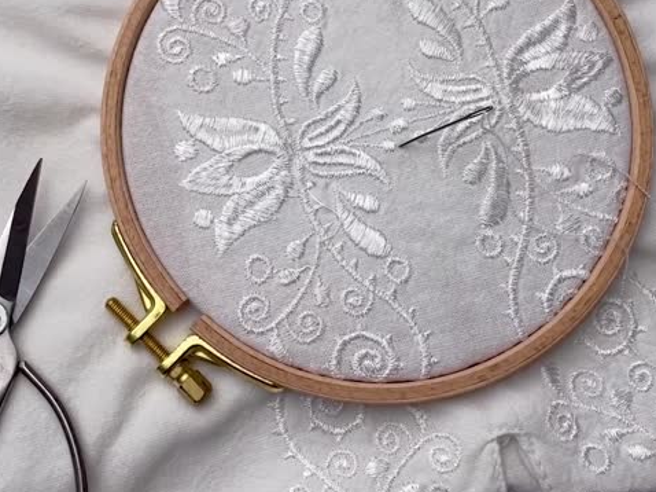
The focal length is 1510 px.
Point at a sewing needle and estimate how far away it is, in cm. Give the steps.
Pixel: (449, 125)
Opposite edges: (398, 146), (492, 106)
Apparent size = √((492 − 398)² + (146 − 106)²) = 102 px
Real size ≈ 2.9 cm
Depth = focal length × real size ÷ apparent size = 1510 × 2.9 ÷ 102 = 42.9 cm
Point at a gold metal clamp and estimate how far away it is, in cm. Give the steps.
Pixel: (184, 351)
Opposite edges: (113, 223), (271, 390)
Apparent size = √((271 − 113)² + (390 − 223)²) = 230 px
Real size ≈ 6.5 cm
Depth = focal length × real size ÷ apparent size = 1510 × 6.5 ÷ 230 = 42.7 cm
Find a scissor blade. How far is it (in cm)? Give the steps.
Pixel: (18, 238)
Opposite edges: (6, 300), (40, 160)
Apparent size = √((40 − 6)² + (300 − 160)²) = 144 px
Real size ≈ 4.1 cm
Depth = focal length × real size ÷ apparent size = 1510 × 4.1 ÷ 144 = 43.0 cm
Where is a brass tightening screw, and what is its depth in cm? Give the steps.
Pixel: (179, 371)
Opposite edges: (109, 300), (205, 397)
Apparent size = √((205 − 109)² + (397 − 300)²) = 136 px
Real size ≈ 3.9 cm
Depth = focal length × real size ÷ apparent size = 1510 × 3.9 ÷ 136 = 43.3 cm
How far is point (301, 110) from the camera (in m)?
0.432
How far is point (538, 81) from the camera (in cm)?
43.6
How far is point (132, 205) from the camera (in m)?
0.426
